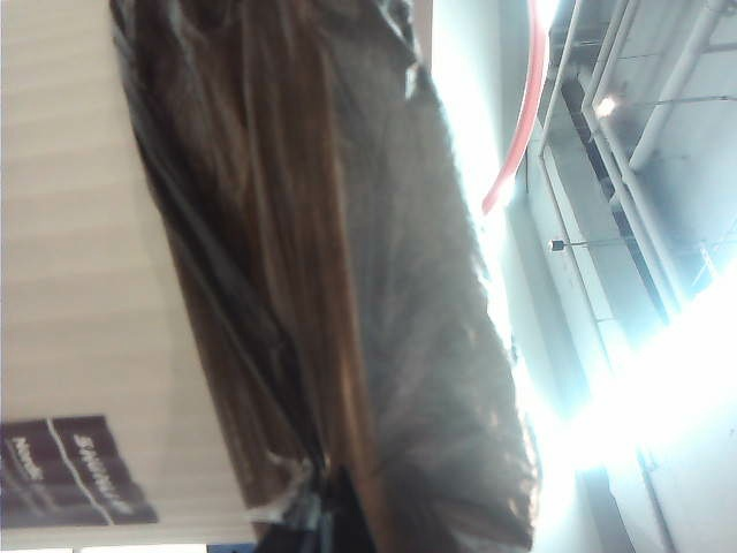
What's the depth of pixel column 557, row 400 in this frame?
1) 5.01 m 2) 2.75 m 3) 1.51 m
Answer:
1)
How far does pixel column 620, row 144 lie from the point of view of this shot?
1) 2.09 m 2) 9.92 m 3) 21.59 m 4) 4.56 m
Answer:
4)
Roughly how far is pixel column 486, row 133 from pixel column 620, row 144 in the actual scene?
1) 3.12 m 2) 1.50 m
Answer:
2)
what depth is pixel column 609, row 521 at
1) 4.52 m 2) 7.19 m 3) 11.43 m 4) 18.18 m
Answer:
1)
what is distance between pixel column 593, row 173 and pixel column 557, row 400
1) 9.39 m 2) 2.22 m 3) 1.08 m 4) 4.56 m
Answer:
2)
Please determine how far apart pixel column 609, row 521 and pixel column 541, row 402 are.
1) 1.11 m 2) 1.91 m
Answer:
1)
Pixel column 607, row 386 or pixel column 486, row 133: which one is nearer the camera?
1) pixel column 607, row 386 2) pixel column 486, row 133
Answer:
1)
